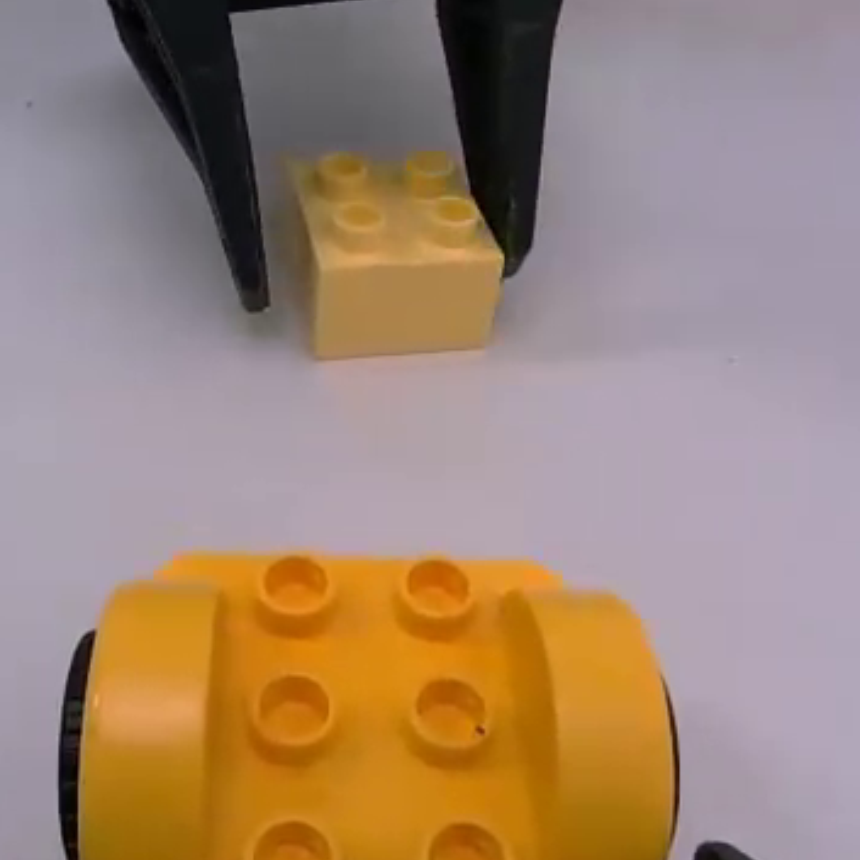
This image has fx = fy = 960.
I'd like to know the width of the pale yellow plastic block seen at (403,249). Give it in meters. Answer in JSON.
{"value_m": 0.033}
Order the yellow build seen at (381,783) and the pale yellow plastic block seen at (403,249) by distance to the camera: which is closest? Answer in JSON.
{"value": "yellow build"}
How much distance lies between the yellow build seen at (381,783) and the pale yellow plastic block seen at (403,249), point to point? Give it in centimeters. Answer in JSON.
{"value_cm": 10.3}
